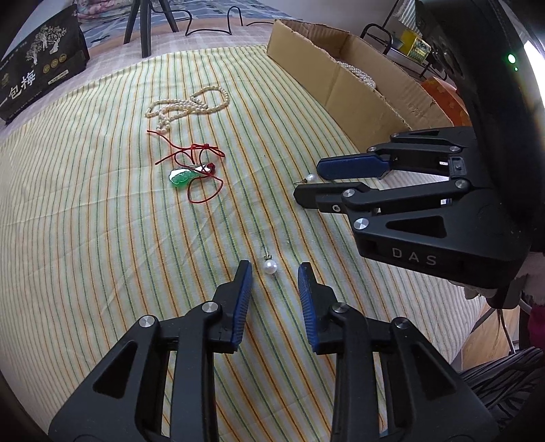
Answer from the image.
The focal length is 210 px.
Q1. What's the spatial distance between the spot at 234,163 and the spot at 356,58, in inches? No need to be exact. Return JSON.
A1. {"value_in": 13}

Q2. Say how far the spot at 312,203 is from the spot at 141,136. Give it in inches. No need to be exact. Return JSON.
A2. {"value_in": 6}

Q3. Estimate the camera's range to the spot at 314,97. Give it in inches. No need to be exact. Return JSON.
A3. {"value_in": 8}

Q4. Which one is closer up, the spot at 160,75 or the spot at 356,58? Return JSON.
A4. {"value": "spot at 160,75"}

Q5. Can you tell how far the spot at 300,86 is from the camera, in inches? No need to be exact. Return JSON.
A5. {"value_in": 9}

